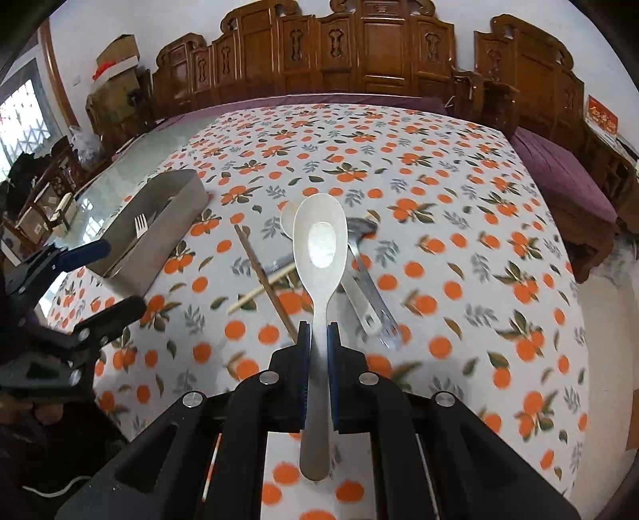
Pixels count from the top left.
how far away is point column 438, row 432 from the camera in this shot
Roughly 5.2 cm from the viewpoint.
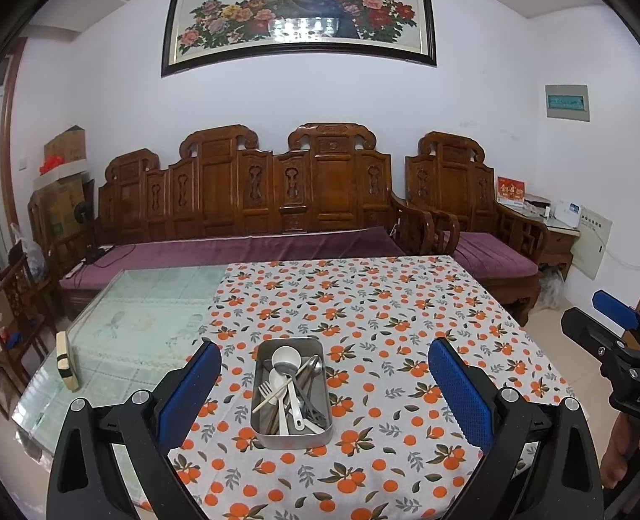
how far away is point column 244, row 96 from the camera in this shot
Roughly 130.8 cm from the viewpoint.
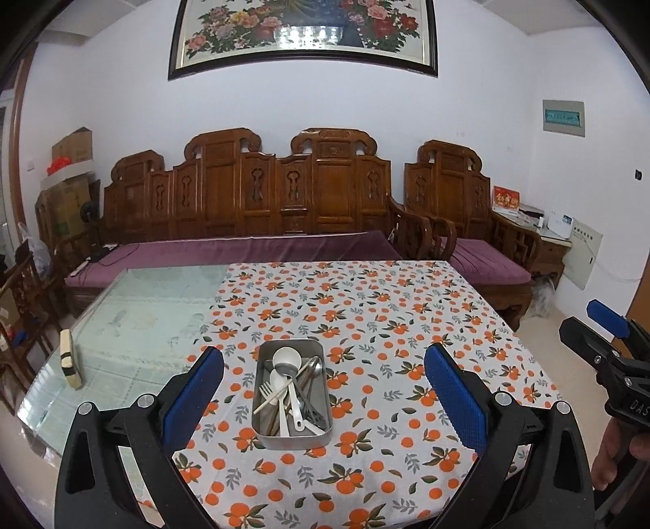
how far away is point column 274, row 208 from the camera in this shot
Roughly 145.0 cm from the viewpoint.
